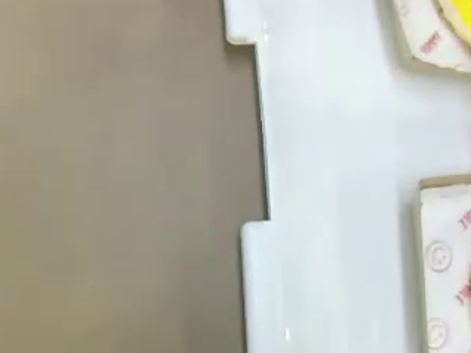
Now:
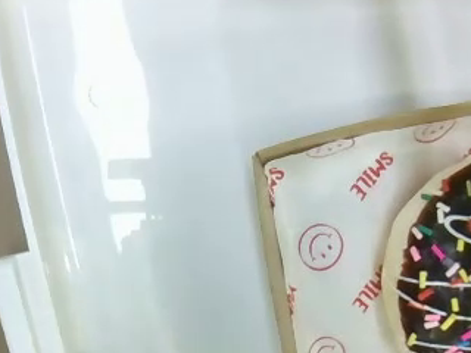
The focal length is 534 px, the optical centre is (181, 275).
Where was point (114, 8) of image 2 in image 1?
[330, 83]
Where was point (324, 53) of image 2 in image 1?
[448, 136]
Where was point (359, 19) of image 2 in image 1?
[469, 118]
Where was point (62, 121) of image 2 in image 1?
[293, 147]
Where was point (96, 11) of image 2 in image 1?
[319, 82]
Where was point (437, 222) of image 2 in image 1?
out of view
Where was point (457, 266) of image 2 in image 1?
out of view
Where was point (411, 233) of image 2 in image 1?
out of view
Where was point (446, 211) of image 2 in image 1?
out of view
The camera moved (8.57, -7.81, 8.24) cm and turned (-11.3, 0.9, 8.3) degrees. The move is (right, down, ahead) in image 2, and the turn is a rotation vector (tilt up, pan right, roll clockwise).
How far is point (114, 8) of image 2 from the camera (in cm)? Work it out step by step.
Match in image 1: (330, 83)
Lens distortion: too large to triangulate
Depth ≈ 17.8 cm
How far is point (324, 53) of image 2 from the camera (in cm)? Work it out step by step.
Match in image 1: (448, 136)
Lens distortion: too large to triangulate
Depth ≈ 18.5 cm
